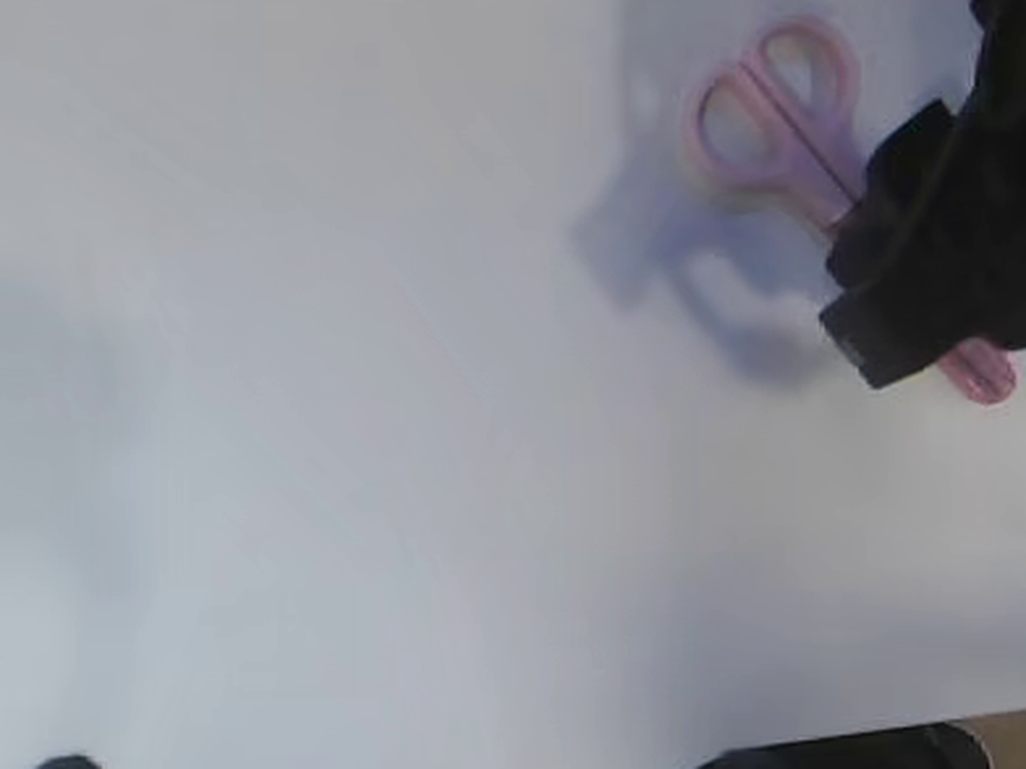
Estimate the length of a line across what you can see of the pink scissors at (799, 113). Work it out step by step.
True size ≈ 5.1 cm
Opposite edges: (746, 194), (846, 44)
Apparent size = √((846 - 746)² + (194 - 44)²) = 180 px
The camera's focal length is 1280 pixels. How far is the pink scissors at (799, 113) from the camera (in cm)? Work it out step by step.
Depth = focal length · true size / apparent size = 1280 · 5.1 / 180 = 36.3 cm
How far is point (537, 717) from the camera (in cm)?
35.5
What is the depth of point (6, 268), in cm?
34.1
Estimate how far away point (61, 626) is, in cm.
34.3
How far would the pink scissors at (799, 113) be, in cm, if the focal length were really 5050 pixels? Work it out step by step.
Depth = focal length · true size / apparent size = 5050 · 5.1 / 180 = 143.1 cm
